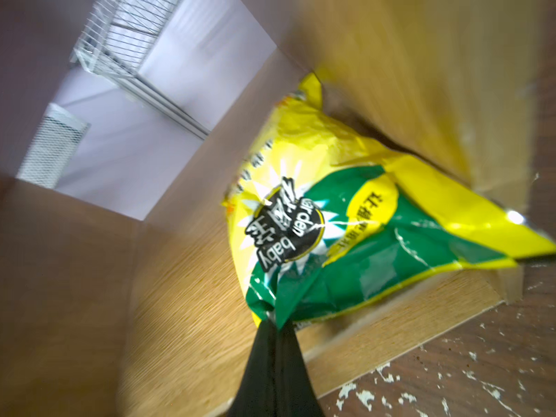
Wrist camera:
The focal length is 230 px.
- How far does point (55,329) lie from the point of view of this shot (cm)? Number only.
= 20.7
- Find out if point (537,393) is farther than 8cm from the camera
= yes
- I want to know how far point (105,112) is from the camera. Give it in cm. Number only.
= 51.8
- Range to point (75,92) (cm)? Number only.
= 51.1
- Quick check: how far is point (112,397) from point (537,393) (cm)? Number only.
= 33.6
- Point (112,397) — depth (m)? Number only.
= 0.208
